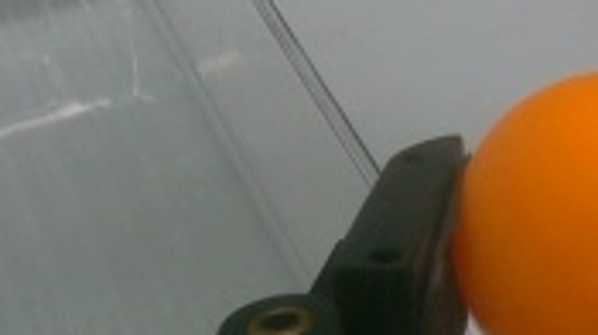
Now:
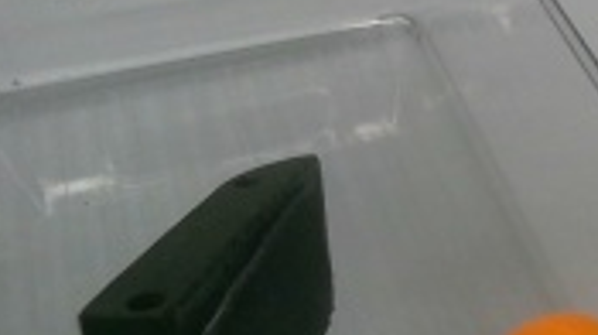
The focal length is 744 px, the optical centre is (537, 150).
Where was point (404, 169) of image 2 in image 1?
[121, 143]
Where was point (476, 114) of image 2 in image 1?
[208, 74]
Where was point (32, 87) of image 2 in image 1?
out of view
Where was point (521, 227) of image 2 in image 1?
[259, 195]
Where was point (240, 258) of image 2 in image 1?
on the gripper
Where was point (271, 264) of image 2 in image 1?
on the gripper
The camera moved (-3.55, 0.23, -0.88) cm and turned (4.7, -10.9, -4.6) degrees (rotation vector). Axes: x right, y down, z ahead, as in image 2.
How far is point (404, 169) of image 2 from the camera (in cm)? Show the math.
Match in image 1: (121, 143)
Lens distortion: small
Corrected for the turn = (121, 143) rotated by (-4.7, 10.9, 4.6) degrees = (290, 177)
Shift in x = 290 - 404 = -114 px
Pixels from centre = 290 - 537 = -247 px
Depth = (focal length * move right - pixels from centre * move ahead) / shift = (744 * (-3.55) - (-247) * (-0.88)) / (-114) = (-2641.2 - 217.36) / (-114) = -2858.56 / (-114) = 25.1 cm
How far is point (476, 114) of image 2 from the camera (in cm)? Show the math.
Match in image 1: (208, 74)
Lens distortion: small
Corrected for the turn = (208, 74) rotated by (-4.7, 10.9, 4.6) degrees = (371, 119)
Shift in x = 371 - 476 = -105 px
Pixels from centre = 371 - 537 = -166 px
Depth = (focal length * move right - pixels from centre * move ahead) / shift = (744 * (-3.55) - (-166) * (-0.88)) / (-105) = (-2641.2 - 146.08) / (-105) = -2787.28 / (-105) = 26.5 cm
